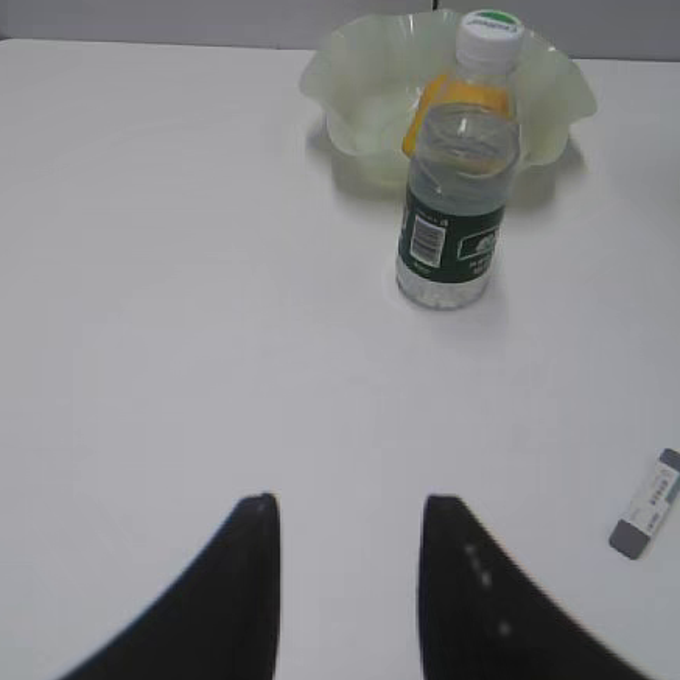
left/right distance from the fingertips to the bottle near (464, 156)
Tell me briefly.
From here, 6.4 centimetres to the right.

